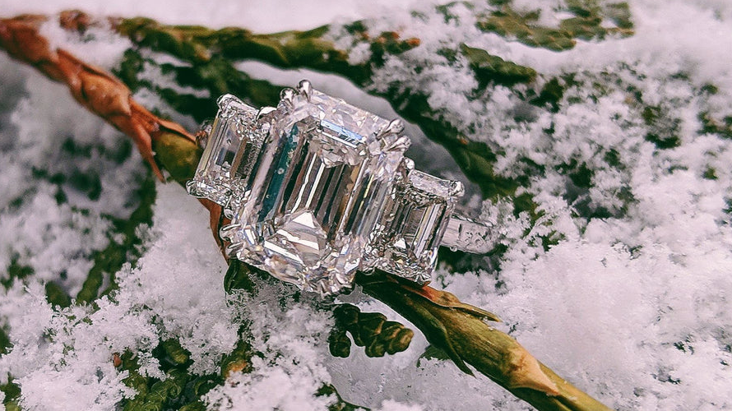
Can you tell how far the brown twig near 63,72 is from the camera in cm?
6.0cm

